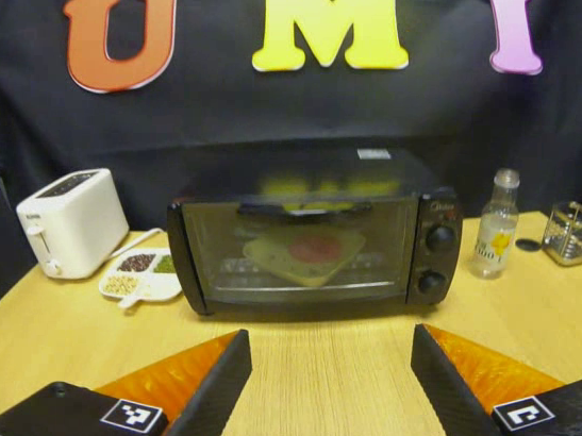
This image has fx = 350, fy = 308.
(1) Can you estimate how far the divided dish located at (140, 275) is from the electric oven located at (316, 249)? Measure in centimeters. Roughly is fine.
Solution: 28
(2) Depth check: is the white toaster located at (71, 222) in front of the electric oven located at (316, 249) from the camera's point of view?
Solution: nope
(3) From where the camera stands, is the divided dish located at (140, 275) or pixel (239, 201) closer?
Solution: pixel (239, 201)
(4) What's the camera depth reading for pixel (80, 116)? Measure in centimeters. Roughly is fine.
Solution: 59
